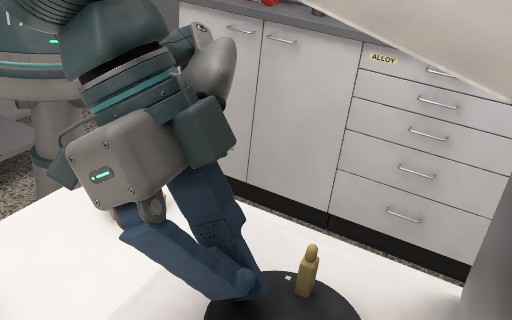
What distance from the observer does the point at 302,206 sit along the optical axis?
2149mm

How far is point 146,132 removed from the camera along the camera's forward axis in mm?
275

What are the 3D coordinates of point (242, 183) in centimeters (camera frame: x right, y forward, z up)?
(-6.4, 226.1, -11.2)

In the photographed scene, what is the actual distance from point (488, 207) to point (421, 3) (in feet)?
5.960

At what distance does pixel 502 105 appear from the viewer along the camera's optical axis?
1.560m

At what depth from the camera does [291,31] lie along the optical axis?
71.05 inches

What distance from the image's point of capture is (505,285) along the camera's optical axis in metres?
0.224

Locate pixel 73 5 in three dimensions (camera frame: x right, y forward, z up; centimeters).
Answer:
(-10.6, 27.6, 9.0)

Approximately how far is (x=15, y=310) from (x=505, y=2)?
484 millimetres

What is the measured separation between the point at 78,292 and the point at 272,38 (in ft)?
4.859

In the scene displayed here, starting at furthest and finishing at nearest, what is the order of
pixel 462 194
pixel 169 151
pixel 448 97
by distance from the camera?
pixel 462 194 → pixel 448 97 → pixel 169 151

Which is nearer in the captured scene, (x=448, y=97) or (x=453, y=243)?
(x=448, y=97)

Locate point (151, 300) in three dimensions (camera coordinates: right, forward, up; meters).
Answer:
(-0.081, 0.371, -0.109)

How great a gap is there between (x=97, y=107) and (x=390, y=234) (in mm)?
1804

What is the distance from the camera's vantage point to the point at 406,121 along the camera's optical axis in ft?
5.677

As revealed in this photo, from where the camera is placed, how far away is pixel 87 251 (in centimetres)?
53.0

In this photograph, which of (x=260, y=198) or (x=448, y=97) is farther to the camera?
(x=260, y=198)

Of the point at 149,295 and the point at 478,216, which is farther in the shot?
the point at 478,216

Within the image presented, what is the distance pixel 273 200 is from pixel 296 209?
118mm

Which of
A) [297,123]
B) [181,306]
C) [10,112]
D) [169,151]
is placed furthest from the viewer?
[10,112]

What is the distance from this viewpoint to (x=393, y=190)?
6.100ft

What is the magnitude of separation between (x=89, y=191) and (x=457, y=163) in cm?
164.0

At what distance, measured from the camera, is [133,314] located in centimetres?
35.7
